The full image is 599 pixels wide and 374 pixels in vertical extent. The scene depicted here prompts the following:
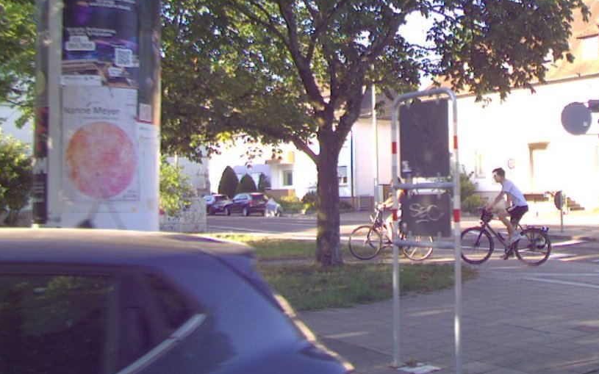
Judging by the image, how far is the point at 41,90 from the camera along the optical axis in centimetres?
814

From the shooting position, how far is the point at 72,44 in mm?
7983

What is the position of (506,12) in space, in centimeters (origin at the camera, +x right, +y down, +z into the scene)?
(424, -344, 1443)

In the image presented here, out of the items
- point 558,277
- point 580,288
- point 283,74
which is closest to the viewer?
point 580,288

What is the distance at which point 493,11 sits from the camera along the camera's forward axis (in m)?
13.1

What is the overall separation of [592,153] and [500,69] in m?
27.8

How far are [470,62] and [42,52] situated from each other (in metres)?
8.27

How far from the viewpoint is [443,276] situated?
36.6 ft

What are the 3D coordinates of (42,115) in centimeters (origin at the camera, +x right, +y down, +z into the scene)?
(-273, -75, 816)

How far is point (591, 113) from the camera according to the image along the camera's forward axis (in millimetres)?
12383

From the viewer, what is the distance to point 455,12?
47.1ft

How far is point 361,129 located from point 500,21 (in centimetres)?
4367

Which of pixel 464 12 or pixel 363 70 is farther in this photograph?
pixel 363 70

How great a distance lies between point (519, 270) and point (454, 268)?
3.73ft

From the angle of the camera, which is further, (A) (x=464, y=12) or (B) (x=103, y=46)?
(A) (x=464, y=12)

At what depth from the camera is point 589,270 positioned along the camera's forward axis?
41.3 feet

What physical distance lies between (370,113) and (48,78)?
4856 centimetres

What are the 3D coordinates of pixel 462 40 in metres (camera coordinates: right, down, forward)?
(3.06, -2.64, 13.33)

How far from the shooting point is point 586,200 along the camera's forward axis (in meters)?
38.7

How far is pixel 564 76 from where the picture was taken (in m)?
39.7

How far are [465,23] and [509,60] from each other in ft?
3.58

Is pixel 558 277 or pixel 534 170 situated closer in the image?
pixel 558 277

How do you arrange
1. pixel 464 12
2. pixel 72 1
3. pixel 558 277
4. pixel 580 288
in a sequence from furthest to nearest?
pixel 464 12
pixel 558 277
pixel 580 288
pixel 72 1
